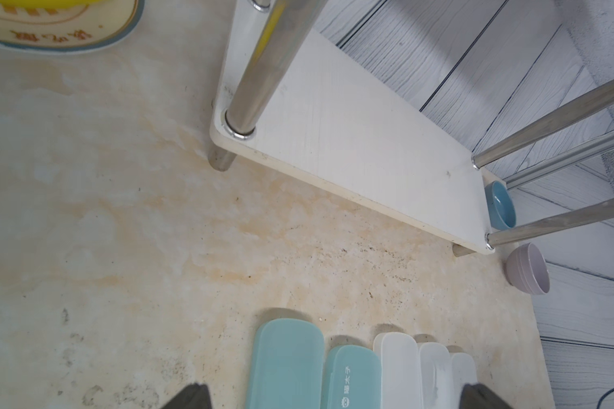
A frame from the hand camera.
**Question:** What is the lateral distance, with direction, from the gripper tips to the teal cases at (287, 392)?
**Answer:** Left by 1.5 inches.

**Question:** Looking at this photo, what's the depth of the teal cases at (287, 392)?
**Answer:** 10.1 inches.

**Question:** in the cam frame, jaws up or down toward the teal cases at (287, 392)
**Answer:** Down.

